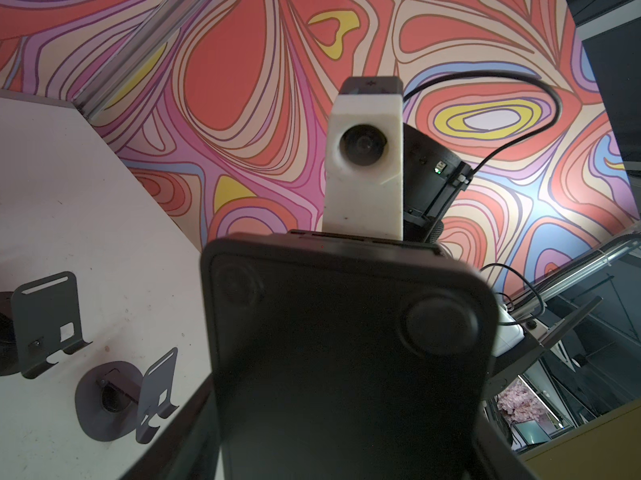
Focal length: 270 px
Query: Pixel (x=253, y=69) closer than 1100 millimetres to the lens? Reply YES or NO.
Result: YES
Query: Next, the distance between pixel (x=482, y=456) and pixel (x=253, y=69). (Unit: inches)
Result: 26.8
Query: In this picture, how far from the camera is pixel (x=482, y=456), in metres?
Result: 0.063
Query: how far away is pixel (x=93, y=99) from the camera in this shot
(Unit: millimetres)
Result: 573
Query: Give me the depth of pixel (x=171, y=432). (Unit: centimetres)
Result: 6.7
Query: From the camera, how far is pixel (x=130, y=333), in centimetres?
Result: 38.1
